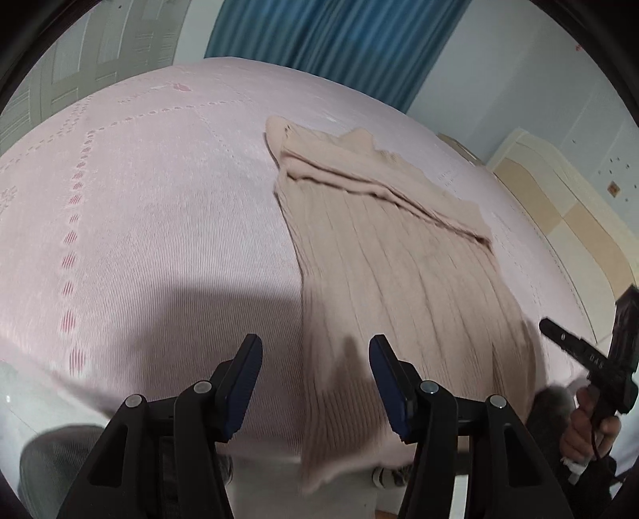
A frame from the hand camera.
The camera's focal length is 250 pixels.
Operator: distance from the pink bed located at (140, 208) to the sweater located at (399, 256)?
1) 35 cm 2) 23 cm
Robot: 2) 23 cm
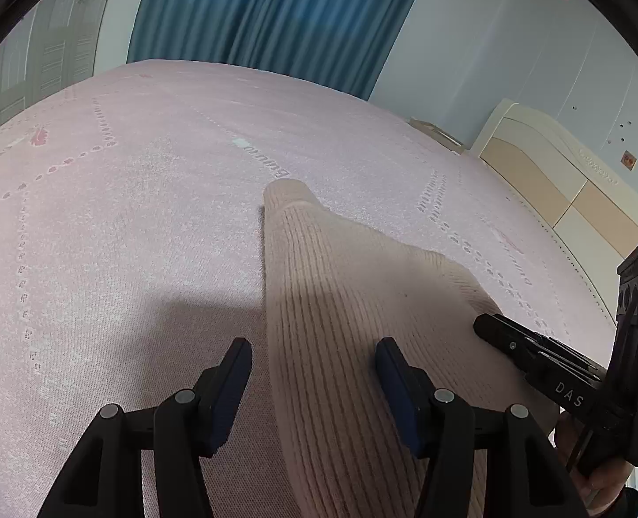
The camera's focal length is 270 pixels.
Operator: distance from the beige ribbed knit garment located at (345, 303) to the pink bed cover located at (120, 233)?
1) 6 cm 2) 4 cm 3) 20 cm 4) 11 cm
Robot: 3) 20 cm
